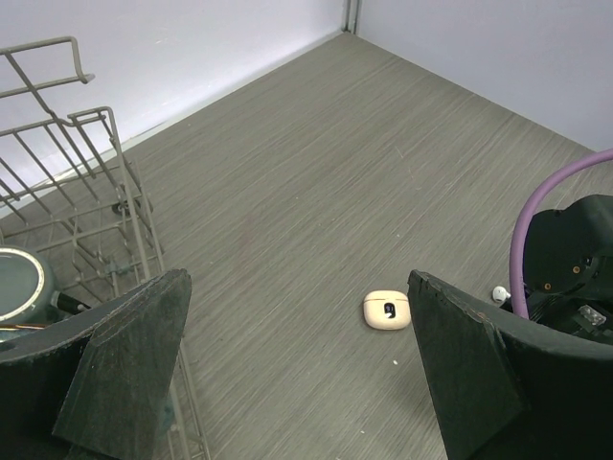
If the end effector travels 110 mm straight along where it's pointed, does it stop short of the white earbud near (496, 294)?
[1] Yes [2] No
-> 1
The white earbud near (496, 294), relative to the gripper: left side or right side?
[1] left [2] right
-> 2
